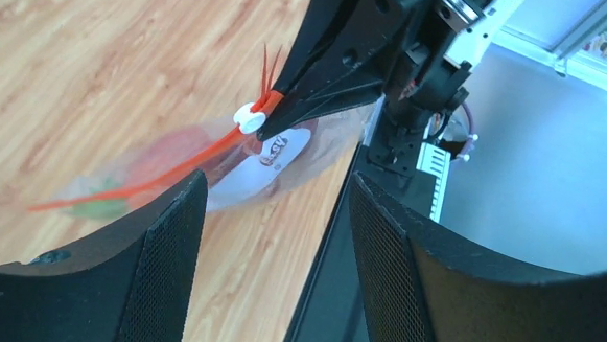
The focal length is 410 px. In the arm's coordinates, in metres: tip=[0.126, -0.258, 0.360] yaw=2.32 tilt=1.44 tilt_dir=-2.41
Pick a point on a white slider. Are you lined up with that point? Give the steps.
White slider: pixel (248, 119)
Where the gripper would land, going straight down: (231, 319)
Error right in the picture ≈ -0.009 m (measured in the arm's xy plane; from this camera angle, the point appears right of the landing spot)
Error up in the picture ≈ 0.058 m
Picture right, in the arm's axes = (cos(yaw), sin(yaw)) = (cos(2.32), sin(2.32)) = (-0.681, 0.732)
Picture up, in the arm's axes = (-sin(yaw), cos(yaw)) = (-0.732, -0.681)
Move = error right × picture right + error up × picture up = -0.009 × (-0.681, 0.732) + 0.058 × (-0.732, -0.681) = (-0.036, -0.046) m
Goal = tip + move = (0.126, -0.258) + (-0.036, -0.046) = (0.090, -0.304) m
Distance to move = √((-0.036)² + (-0.046)²) = 0.058 m
Lined up (within 0.02 m)? 0.058 ≥ 0.02, so no
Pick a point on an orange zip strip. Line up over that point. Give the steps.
Orange zip strip: pixel (269, 100)
Where the gripper would land, going straight down: (231, 319)
Error right in the picture ≈ 0.002 m
Error up in the picture ≈ 0.068 m
Picture right, in the arm's axes = (cos(yaw), sin(yaw)) = (cos(2.32), sin(2.32)) = (-0.681, 0.732)
Picture up, in the arm's axes = (-sin(yaw), cos(yaw)) = (-0.732, -0.681)
Move = error right × picture right + error up × picture up = 0.002 × (-0.681, 0.732) + 0.068 × (-0.732, -0.681) = (-0.051, -0.045) m
Goal = tip + move = (0.126, -0.258) + (-0.051, -0.045) = (0.075, -0.303) m
Distance to move = √((-0.051)² + (-0.045)²) = 0.068 m
Lined up before the move (within 0.02 m)? 0.068 ≥ 0.02, so no
